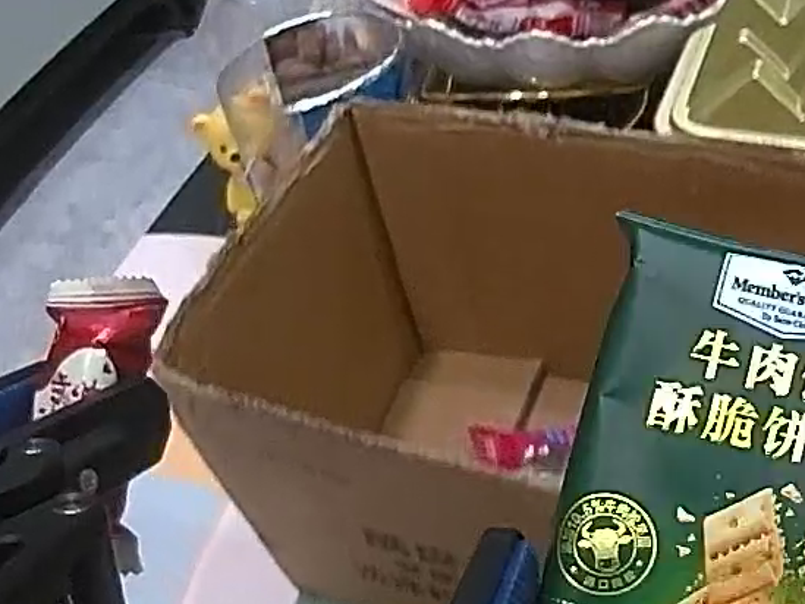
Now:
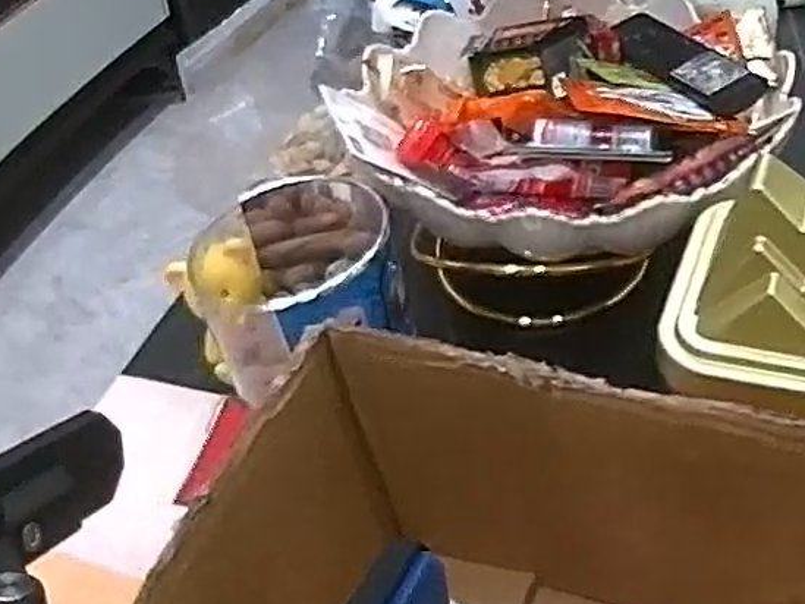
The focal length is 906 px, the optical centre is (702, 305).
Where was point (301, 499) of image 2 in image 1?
[325, 266]
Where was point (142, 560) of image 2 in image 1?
hidden
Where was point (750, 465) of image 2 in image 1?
[738, 197]
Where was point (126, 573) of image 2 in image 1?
hidden
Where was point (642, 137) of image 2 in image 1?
out of view
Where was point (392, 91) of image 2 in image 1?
out of view
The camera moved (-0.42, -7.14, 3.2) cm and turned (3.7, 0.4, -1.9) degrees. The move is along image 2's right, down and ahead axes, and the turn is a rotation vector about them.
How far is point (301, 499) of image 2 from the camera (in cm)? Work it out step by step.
Match in image 1: (325, 266)
Lens distortion: too large to triangulate
Depth by eye: about 30.9 cm
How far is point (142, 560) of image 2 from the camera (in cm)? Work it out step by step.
Match in image 1: hidden, so can't triangulate
Depth by eye: about 39.4 cm
